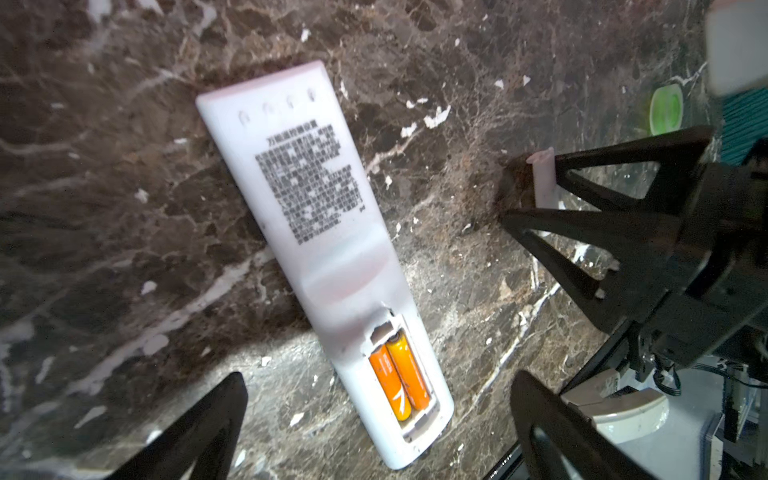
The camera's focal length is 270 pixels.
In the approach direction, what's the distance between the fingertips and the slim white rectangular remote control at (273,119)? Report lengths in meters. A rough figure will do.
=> Looks like 0.04 m.
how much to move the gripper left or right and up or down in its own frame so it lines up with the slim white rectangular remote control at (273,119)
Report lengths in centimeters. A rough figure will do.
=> Move the gripper 4 cm left and 8 cm up.
